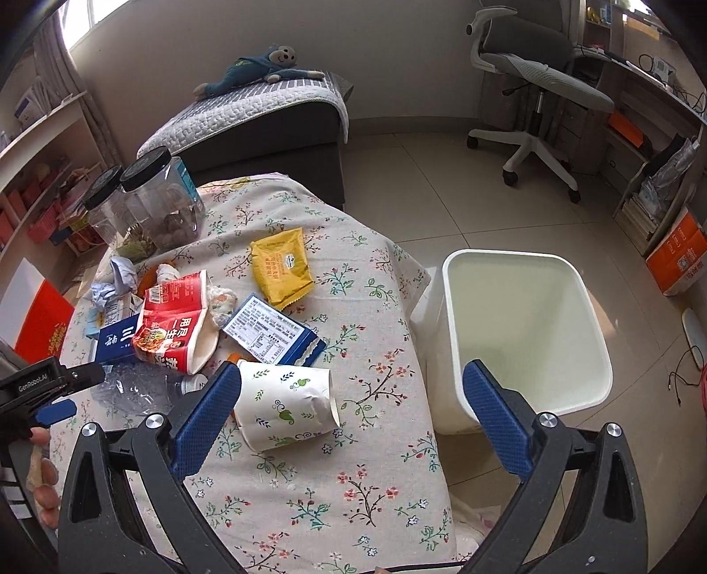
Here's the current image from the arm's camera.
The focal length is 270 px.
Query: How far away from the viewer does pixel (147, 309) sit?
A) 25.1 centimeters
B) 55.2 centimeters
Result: A) 25.1 centimeters
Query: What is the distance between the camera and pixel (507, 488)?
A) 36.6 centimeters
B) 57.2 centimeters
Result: A) 36.6 centimeters
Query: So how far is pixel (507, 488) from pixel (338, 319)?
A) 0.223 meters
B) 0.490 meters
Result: B) 0.490 meters
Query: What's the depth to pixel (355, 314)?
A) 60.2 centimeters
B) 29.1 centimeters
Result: B) 29.1 centimeters
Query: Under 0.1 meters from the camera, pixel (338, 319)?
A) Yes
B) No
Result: B) No
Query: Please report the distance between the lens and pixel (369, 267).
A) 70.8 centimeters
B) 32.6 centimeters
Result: B) 32.6 centimeters
